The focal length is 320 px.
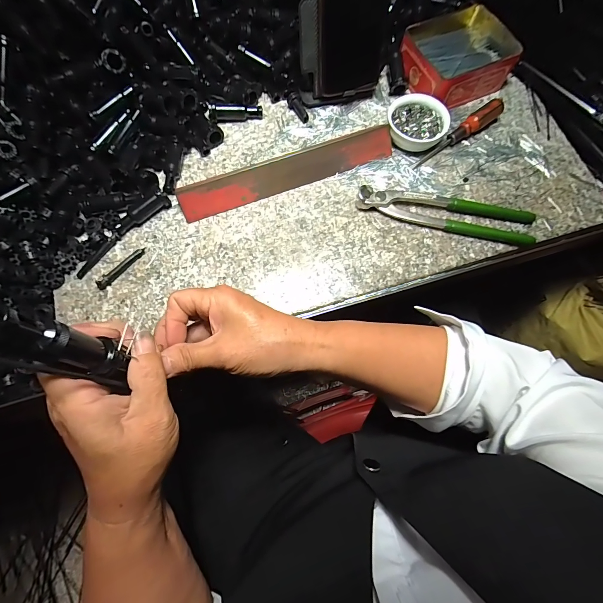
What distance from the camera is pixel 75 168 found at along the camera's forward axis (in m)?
0.36

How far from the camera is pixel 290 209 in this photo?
37.7cm

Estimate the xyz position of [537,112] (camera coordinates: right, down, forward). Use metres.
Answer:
(0.316, -0.253, 0.432)

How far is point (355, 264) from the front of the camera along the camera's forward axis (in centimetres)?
35.6

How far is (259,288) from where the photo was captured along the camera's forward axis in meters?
0.34

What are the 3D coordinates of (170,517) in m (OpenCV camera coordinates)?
(-0.101, 0.167, 0.248)

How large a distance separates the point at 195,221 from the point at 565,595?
1.304ft

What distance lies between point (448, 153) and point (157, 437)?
1.435 feet

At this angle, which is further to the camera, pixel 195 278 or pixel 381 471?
pixel 195 278

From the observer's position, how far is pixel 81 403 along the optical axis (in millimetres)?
179

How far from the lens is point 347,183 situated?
38.9 centimetres

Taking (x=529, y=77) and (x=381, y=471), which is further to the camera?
(x=529, y=77)

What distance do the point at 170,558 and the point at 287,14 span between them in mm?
572

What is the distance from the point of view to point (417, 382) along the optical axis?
255 mm

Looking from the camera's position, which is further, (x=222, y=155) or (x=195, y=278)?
(x=222, y=155)

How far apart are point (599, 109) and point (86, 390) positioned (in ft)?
2.07

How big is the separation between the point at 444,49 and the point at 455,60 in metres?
0.02

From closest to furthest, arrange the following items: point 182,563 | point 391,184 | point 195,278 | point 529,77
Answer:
point 182,563
point 195,278
point 391,184
point 529,77

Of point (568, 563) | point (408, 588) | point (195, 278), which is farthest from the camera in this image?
point (195, 278)

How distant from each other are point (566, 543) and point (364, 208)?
0.32m

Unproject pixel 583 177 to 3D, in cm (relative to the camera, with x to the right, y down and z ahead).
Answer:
(34.6, -15.2, 39.5)

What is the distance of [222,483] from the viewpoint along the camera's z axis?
0.36m

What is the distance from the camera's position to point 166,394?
0.675 ft
